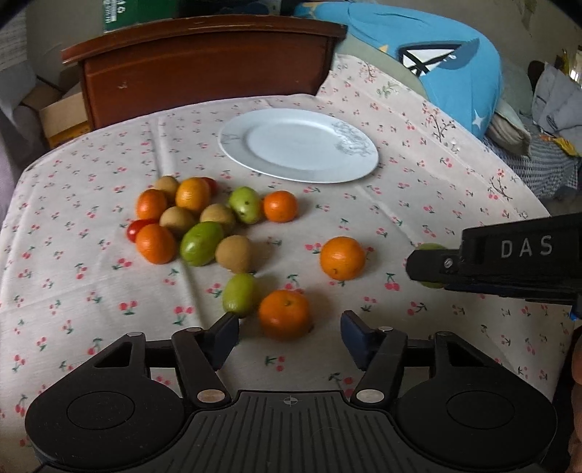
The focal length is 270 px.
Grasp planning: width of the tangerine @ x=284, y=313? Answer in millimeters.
About 31 mm across.
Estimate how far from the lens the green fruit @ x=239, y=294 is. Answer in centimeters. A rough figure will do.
Looks like 16 cm.
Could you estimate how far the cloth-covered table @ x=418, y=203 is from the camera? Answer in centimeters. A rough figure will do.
The depth is 28 cm.
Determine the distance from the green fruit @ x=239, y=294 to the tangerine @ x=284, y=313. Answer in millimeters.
Around 31 mm, point to point.
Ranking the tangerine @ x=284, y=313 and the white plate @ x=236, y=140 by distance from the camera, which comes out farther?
Looks like the white plate.
